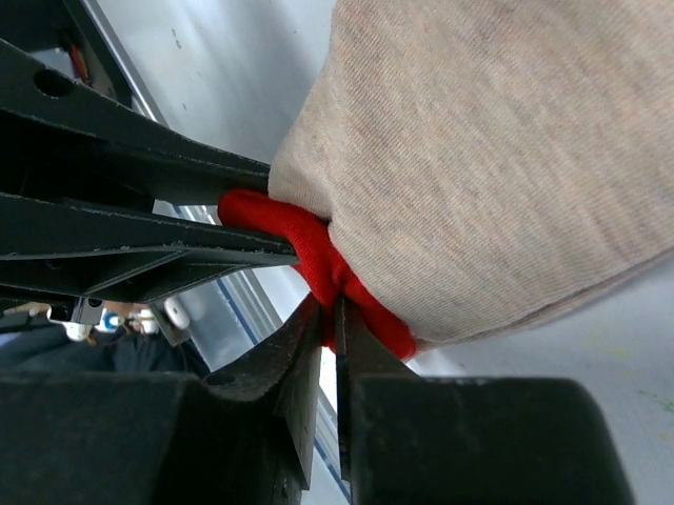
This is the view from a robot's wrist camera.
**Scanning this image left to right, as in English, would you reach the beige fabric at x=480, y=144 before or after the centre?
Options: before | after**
after

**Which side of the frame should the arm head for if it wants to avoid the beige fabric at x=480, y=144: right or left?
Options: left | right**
left

